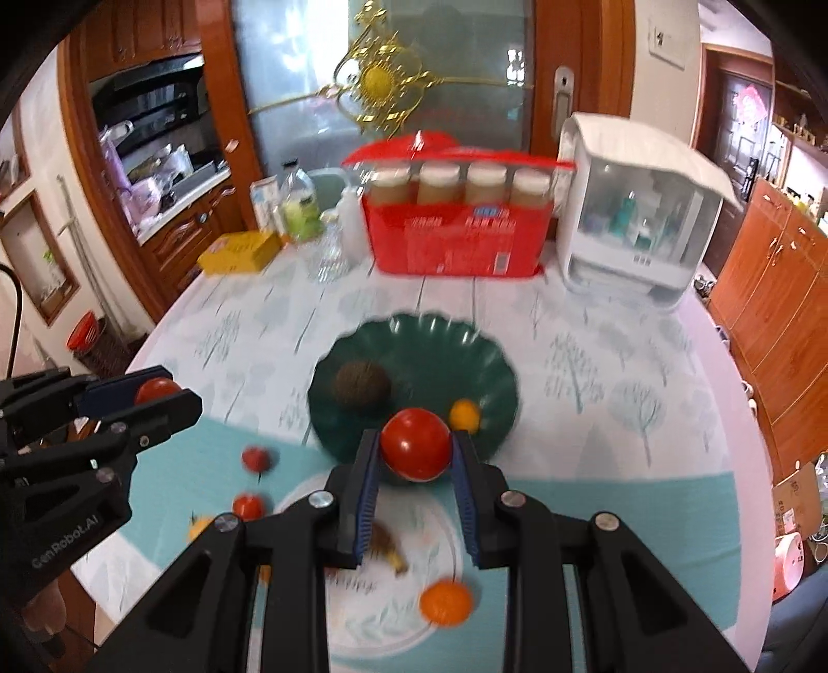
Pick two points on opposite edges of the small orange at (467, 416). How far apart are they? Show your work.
True size ≈ 3.5 cm
Edge pixels: (450, 412), (481, 420)
Size in pixels = √((481 - 450)² + (420 - 412)²) = 32 px
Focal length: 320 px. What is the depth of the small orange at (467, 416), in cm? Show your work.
Distance from the camera = focal length · true size / size in pixels = 320 · 3.5 / 32 = 35.0 cm
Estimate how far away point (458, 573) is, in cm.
24.8
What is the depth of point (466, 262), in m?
0.497
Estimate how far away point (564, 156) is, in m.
0.423
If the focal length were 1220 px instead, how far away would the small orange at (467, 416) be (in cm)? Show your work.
Distance from the camera = focal length · true size / size in pixels = 1220 · 3.5 / 32 = 133.4 cm
